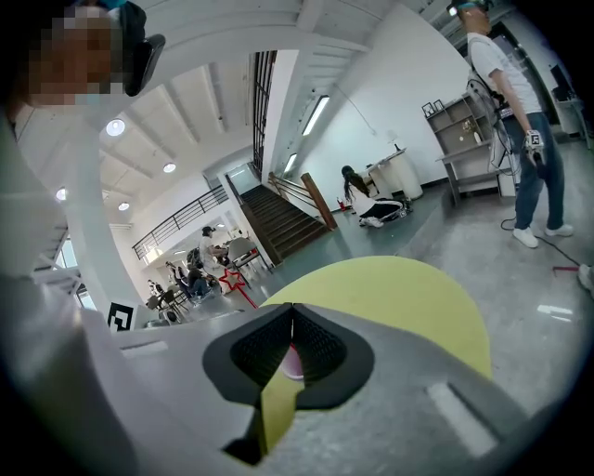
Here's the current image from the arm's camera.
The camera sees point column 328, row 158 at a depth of 11.8 feet.
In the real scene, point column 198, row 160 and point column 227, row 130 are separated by 7.1 feet, point to point.
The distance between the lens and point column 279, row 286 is 5.5 feet.
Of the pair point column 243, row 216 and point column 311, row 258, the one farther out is point column 243, row 216.
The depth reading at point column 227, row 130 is 19.3 feet.
